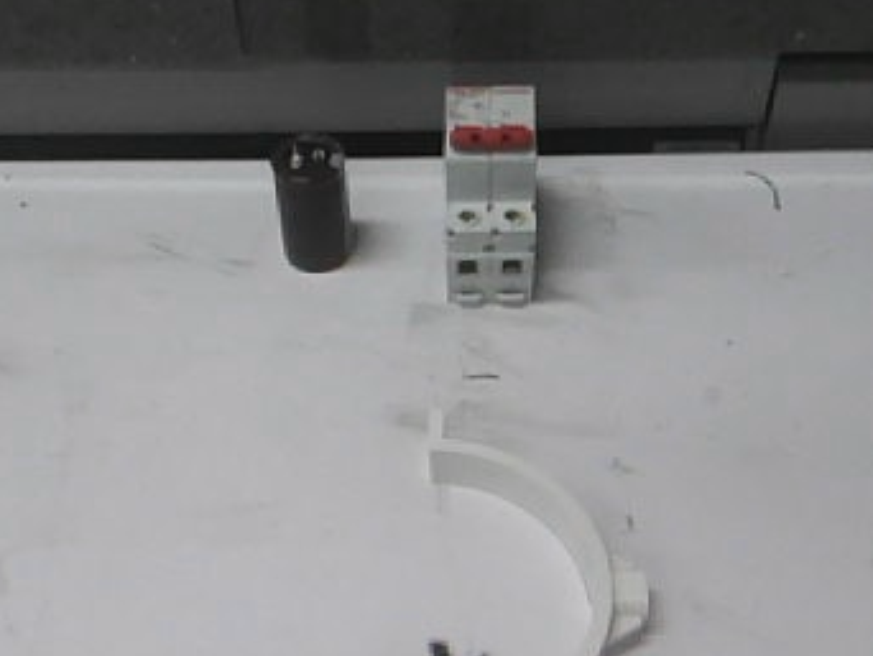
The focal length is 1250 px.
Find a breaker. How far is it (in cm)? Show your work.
Position in the image: (491, 197)
Edges: (491, 88), (491, 302)
Apparent size = 302 - 88 = 214 px
True size ≈ 8.3 cm
Distance from the camera = focal length * true size / apparent size = 1250 * 8.3 / 214 = 48.5 cm
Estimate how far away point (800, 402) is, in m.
0.475
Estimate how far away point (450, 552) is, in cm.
44.0
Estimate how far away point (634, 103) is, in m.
0.563
